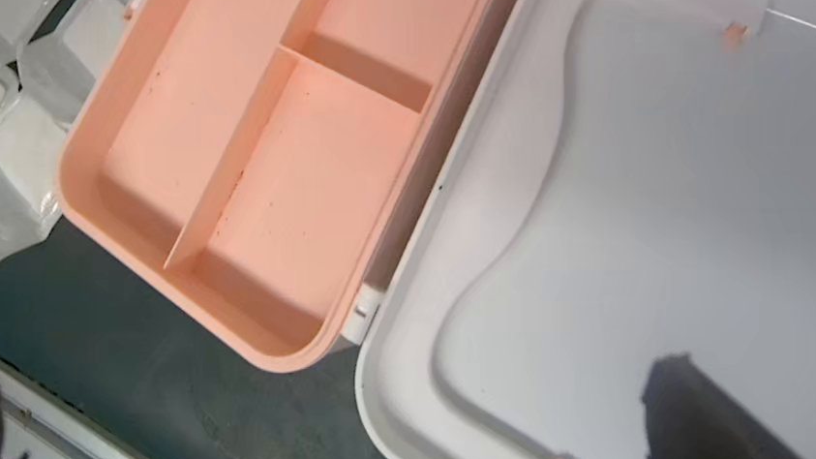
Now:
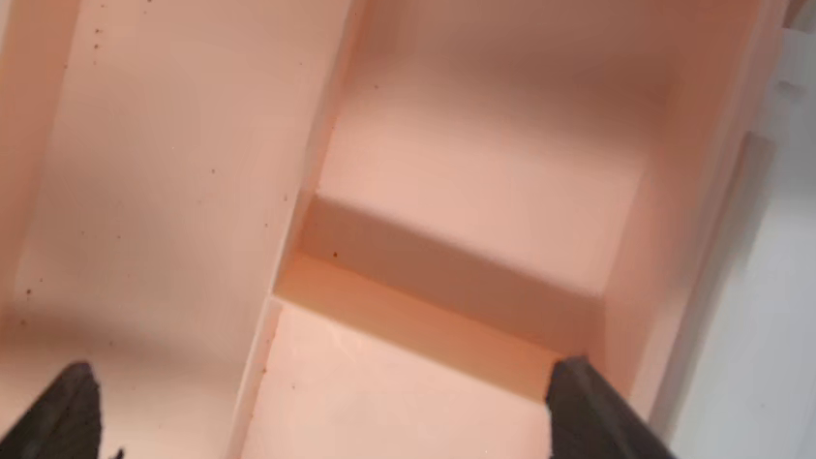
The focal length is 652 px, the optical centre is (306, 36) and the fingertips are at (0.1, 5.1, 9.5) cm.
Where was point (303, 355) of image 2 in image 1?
[289, 116]
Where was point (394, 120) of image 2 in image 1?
out of view
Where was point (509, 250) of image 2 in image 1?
[399, 62]
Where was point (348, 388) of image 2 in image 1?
[309, 130]
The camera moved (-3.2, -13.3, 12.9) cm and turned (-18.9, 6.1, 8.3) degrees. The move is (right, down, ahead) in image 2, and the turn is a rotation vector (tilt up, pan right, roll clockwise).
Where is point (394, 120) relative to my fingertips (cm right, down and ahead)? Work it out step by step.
Same point in image 1: out of view, so can't triangulate
Depth ≈ 16.5 cm
Right of the camera = (x - centre x) · depth / focal length = (394 - 306) · 16.5 / 652 = 2.2 cm
Down from the camera = (y - centre y) · depth / focal length = (120 - 36) · 16.5 / 652 = 2.1 cm
Offset = (right, down, depth) - fingertips = (2.2, 2.1, 16.5) - (0.1, 5.1, 9.5) = (2.1, -3.0, 7.0) cm
Is that point where the fingertips would close? no
